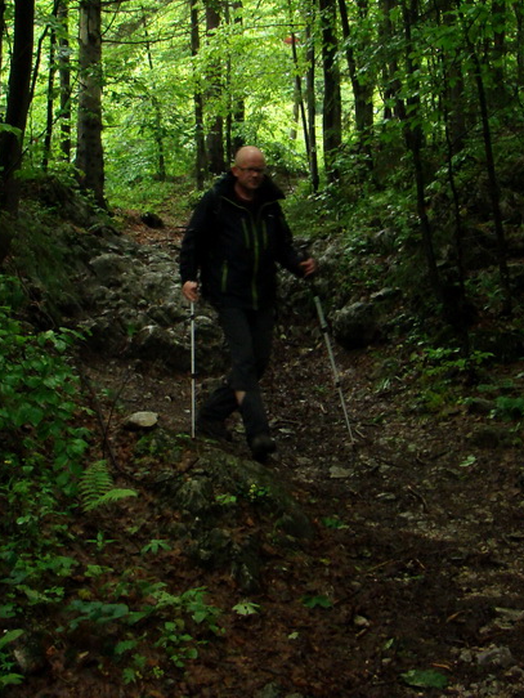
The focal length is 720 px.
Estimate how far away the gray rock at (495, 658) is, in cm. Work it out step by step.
Edges: (475, 660), (514, 660)
Physical size: about 20.7 cm
Size in the image = 514 - 475 = 39 px
Distance from the camera = focal length * physical size / size in the image = 720 * 20.7 / 39 = 382.2 cm
